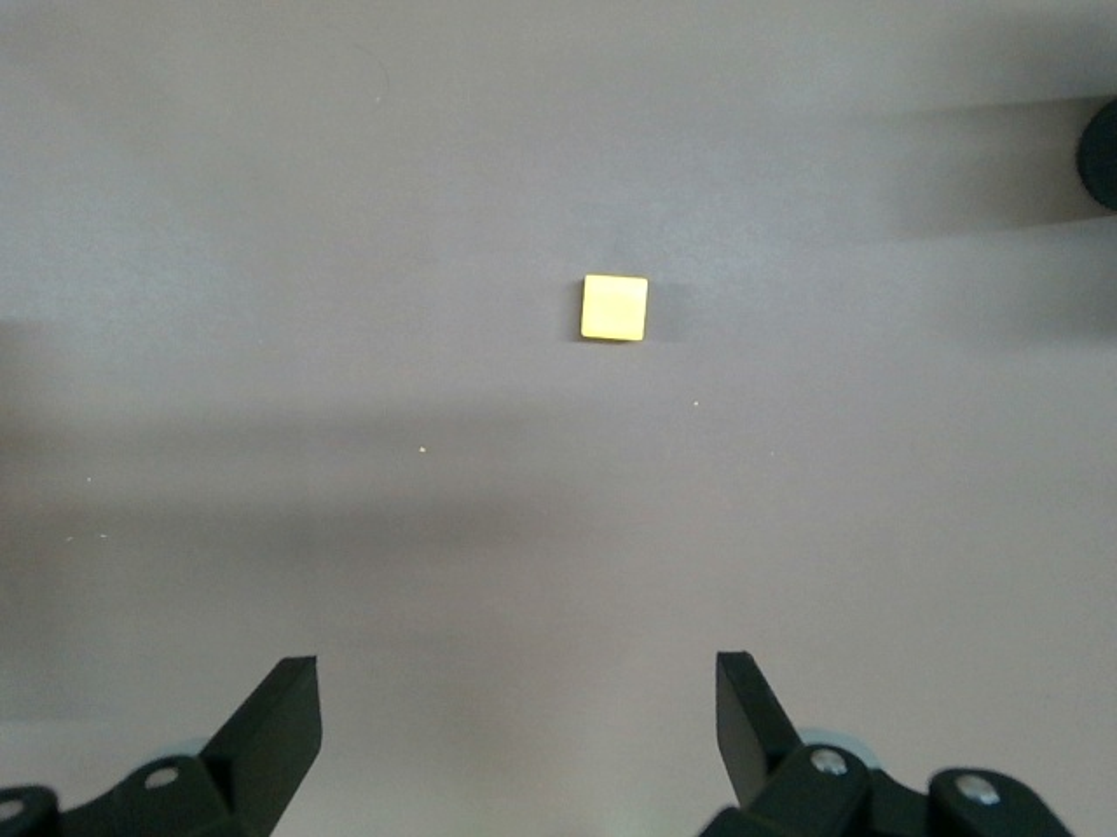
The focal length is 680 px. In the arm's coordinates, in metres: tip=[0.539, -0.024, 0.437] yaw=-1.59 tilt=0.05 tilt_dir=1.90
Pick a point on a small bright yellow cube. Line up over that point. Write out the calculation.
Small bright yellow cube: pixel (615, 304)
Going straight down, the gripper lands at: (568, 422)
Error right in the image ≈ 0.039 m
Error up in the image ≈ 0.103 m
Image right, in the arm's axes = (cos(yaw), sin(yaw)) = (cos(-1.59), sin(-1.59)) = (-0.019, -1.000)
Image up, in the arm's axes = (-sin(yaw), cos(yaw)) = (1.000, -0.019)
Move = error right * image right + error up * image up = 0.039 * (-0.019, -1.000) + 0.103 * (1.000, -0.019) = (0.102, -0.041) m
Target = tip + move = (0.539, -0.024) + (0.102, -0.041) = (0.641, -0.065) m
Length of the move = sqrt(0.102^2 + (-0.041)^2) = 0.110 m
Already lined up (within 0.02 m)? 0.110 >= 0.02, so no
